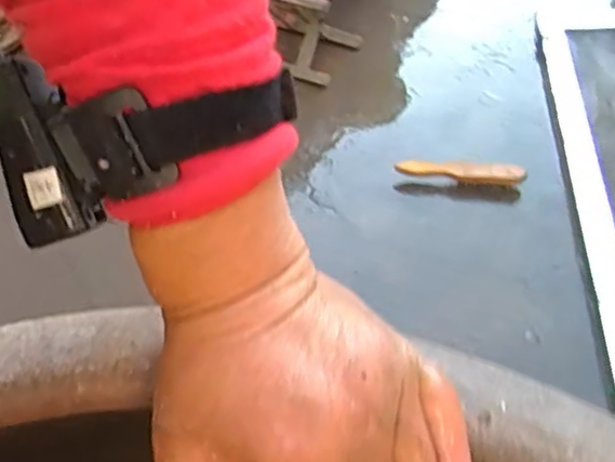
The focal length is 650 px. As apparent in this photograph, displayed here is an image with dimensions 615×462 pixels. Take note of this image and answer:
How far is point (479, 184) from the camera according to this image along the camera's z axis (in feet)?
4.453

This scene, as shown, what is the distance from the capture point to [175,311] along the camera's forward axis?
0.815 feet

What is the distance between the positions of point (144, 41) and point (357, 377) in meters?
0.133

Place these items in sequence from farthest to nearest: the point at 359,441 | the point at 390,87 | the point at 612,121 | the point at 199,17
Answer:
the point at 390,87 > the point at 612,121 > the point at 359,441 > the point at 199,17

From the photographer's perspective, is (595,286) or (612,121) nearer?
(595,286)

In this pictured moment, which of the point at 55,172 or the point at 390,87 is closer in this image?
the point at 55,172

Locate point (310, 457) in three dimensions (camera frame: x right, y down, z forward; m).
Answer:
(0.001, 0.076, 0.222)

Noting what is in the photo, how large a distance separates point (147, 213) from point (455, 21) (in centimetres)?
178.4

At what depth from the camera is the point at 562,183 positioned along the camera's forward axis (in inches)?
51.75

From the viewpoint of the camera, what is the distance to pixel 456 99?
5.236 feet

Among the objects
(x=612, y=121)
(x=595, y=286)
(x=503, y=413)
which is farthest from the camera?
(x=612, y=121)

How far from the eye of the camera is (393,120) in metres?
1.551

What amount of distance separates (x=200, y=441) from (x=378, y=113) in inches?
55.05

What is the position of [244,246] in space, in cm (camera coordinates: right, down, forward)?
(-2.3, 0.5, 24.0)

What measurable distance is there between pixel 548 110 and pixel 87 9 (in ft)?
4.924

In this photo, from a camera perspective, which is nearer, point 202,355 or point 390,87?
point 202,355

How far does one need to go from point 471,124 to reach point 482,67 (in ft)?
0.789

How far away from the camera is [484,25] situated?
183.1 cm

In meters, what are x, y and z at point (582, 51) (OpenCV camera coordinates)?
(0.705, -0.460, 1.640)

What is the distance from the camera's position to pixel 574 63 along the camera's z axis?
1578mm

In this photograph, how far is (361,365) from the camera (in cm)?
23.8

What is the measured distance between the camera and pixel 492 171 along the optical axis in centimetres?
132.3

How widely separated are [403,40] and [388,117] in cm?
30.2
